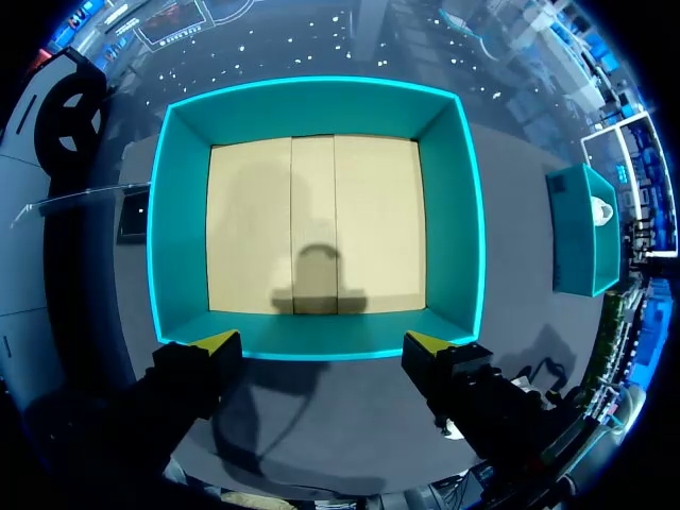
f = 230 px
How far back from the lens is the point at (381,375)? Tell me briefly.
34.2 cm or so.
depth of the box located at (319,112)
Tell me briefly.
25.9 cm or so.
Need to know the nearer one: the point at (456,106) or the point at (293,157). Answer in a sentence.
The closer one is the point at (456,106).
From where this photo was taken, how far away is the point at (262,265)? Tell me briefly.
32.9 cm or so.
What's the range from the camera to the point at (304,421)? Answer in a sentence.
That's 33.8 cm.
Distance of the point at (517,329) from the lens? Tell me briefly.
35.5 cm.
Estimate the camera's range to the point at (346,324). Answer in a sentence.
I'd estimate 28.6 cm.
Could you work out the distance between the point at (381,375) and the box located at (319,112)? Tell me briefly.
42.2 cm
